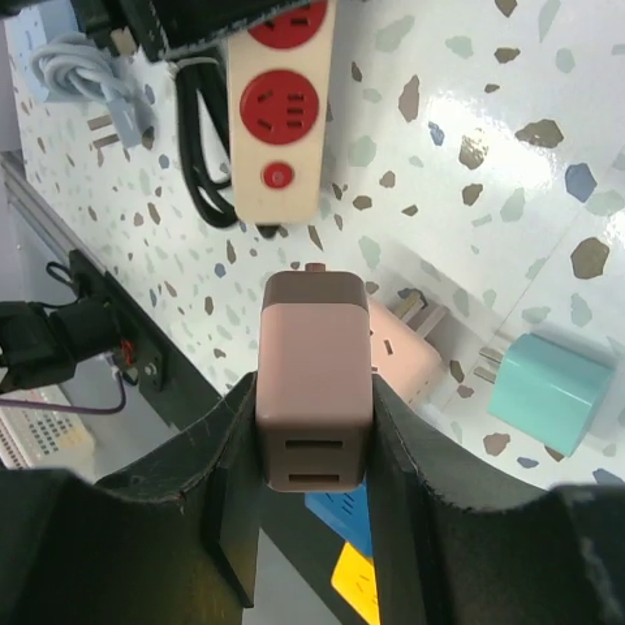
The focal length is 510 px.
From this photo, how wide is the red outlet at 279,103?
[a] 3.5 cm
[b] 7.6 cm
[a]
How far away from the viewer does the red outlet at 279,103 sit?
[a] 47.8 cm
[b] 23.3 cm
[b]
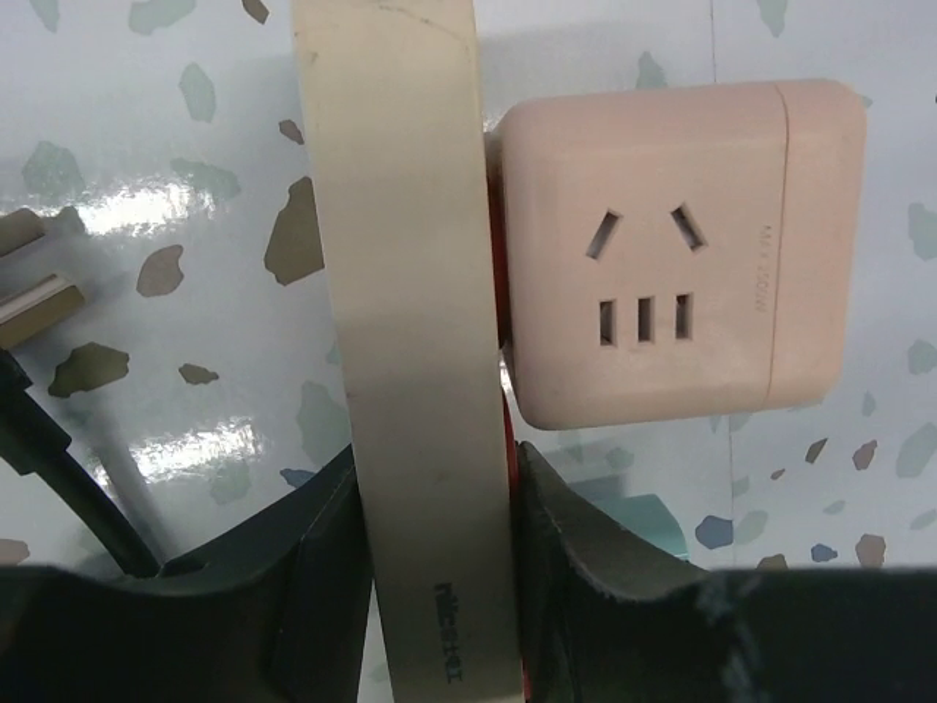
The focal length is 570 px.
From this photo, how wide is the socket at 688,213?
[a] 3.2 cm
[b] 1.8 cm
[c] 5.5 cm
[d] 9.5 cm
[c]
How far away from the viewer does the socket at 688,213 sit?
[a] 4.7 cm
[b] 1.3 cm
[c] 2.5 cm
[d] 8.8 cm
[d]
